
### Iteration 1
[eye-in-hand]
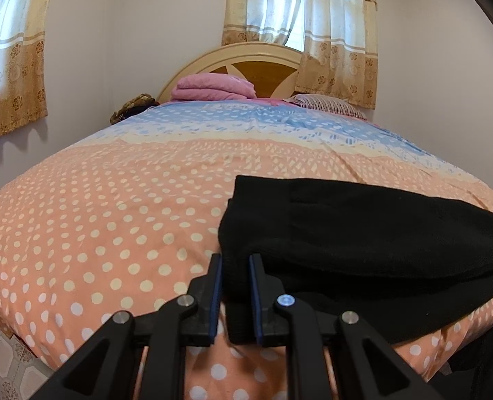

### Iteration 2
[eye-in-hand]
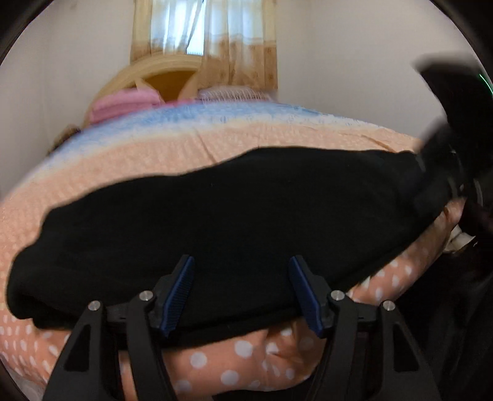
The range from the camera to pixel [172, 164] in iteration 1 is three hundred three millimetres.
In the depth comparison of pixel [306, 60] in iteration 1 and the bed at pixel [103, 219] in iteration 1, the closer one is the bed at pixel [103, 219] in iteration 1.
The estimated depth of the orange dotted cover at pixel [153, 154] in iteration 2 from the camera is three hundred five millimetres.
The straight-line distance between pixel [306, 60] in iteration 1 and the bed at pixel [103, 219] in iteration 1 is one thousand nine hundred seventeen millimetres.
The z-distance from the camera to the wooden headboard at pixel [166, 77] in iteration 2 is one thousand three hundred twenty-two millimetres.
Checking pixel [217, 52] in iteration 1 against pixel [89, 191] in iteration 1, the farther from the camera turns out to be pixel [217, 52] in iteration 1.
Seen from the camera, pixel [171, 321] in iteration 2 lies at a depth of sixty-five millimetres.
